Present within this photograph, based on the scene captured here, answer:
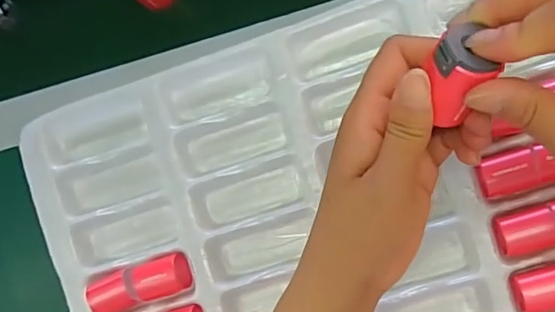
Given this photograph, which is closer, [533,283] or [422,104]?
[422,104]

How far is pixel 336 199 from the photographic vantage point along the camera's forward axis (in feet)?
0.77

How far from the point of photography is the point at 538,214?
0.33m

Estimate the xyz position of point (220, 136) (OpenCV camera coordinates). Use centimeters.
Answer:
(-4.3, -1.4, 41.2)

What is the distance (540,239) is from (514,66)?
0.430 feet

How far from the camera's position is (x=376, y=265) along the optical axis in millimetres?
233

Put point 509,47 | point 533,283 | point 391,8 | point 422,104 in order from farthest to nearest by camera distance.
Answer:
point 391,8 → point 533,283 → point 422,104 → point 509,47

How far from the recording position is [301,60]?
40.1 cm

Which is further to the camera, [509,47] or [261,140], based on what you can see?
[261,140]

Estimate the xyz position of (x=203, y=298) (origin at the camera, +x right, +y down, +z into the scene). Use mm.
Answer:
(-58, 115, 395)

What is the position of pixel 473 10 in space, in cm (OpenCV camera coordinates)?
(8.7, -6.4, 21.6)

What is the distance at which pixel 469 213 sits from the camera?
0.35 m

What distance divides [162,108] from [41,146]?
109mm

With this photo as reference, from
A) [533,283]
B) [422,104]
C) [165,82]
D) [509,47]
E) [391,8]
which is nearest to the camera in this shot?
[509,47]

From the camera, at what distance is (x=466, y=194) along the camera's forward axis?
35.1 centimetres

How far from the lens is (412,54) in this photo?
24.5cm

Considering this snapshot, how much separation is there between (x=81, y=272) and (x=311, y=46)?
262mm

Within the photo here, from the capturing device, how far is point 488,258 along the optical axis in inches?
13.35

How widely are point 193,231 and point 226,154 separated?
0.222 feet

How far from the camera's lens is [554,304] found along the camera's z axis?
312 millimetres

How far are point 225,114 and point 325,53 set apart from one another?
92mm

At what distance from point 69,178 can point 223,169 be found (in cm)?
12.9

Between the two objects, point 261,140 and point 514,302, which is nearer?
point 514,302
